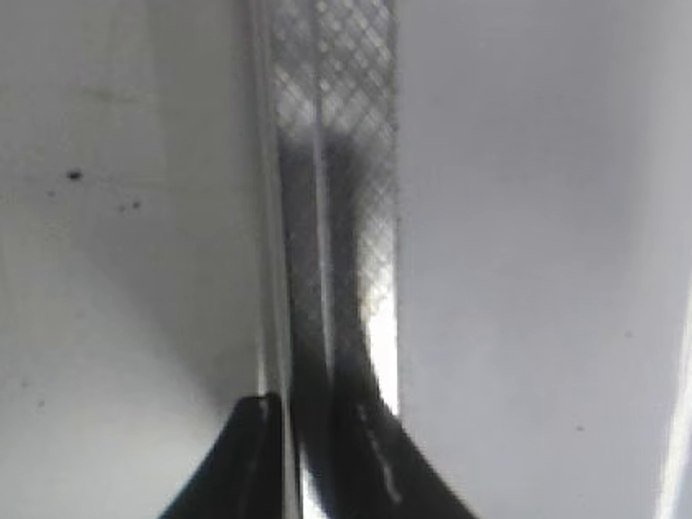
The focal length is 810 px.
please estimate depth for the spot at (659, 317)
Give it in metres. ~0.124 m
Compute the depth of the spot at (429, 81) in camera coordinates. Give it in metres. ~0.101 m
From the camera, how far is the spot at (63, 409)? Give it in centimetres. ~11.7 cm
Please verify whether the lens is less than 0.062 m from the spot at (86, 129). No
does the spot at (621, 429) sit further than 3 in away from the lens Yes
